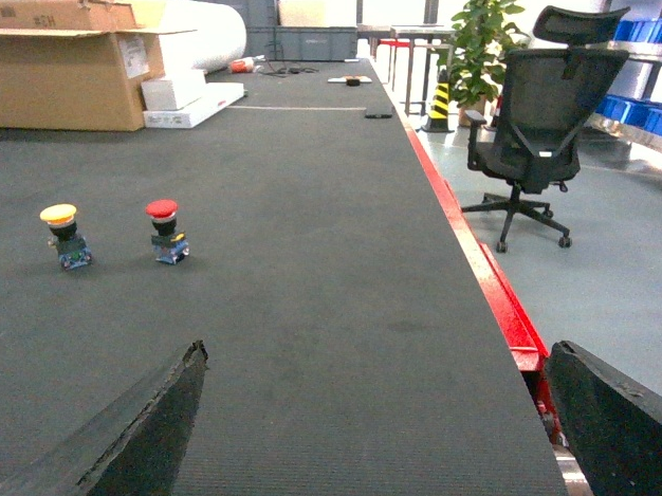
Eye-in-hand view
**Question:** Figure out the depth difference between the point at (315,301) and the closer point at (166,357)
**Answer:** 8.2 centimetres

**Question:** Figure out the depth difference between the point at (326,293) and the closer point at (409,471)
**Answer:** 19.6 centimetres

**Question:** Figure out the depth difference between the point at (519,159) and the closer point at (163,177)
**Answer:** 122.8 centimetres

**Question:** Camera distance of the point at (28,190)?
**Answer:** 80.2 centimetres

